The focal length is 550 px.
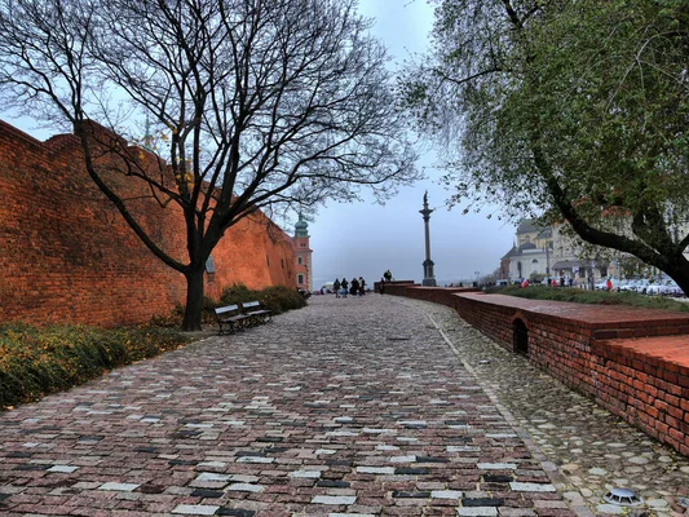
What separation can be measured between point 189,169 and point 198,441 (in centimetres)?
1142

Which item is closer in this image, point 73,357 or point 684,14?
point 684,14

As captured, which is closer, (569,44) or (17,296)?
(569,44)

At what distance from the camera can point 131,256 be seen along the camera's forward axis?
15.3 meters

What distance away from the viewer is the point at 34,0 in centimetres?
1162

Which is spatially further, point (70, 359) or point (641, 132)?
point (70, 359)

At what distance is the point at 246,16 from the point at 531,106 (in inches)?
327

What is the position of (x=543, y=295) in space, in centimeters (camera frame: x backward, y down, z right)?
(-1824, 122, 660)

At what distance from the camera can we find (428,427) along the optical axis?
499cm

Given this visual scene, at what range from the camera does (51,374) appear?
6892 millimetres

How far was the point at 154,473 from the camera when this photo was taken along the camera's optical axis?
3935mm

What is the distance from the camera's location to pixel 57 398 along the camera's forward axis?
6.49 m

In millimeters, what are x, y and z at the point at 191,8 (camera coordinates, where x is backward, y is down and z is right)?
(-12233, -5503, -3354)

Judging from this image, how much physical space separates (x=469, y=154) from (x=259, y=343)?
19.6ft

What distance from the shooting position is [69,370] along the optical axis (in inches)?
289

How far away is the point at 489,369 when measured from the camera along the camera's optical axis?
813cm

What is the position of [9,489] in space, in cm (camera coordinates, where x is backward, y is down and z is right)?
(-364, 150, -218)

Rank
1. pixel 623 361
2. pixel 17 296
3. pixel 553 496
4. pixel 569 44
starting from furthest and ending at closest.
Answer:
pixel 17 296, pixel 569 44, pixel 623 361, pixel 553 496

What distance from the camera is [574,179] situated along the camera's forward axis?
6.66m

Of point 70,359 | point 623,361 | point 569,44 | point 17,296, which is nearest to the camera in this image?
point 623,361

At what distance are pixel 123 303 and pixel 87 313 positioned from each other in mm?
1916

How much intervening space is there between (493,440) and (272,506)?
2.05m

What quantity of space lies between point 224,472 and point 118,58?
11.8 meters
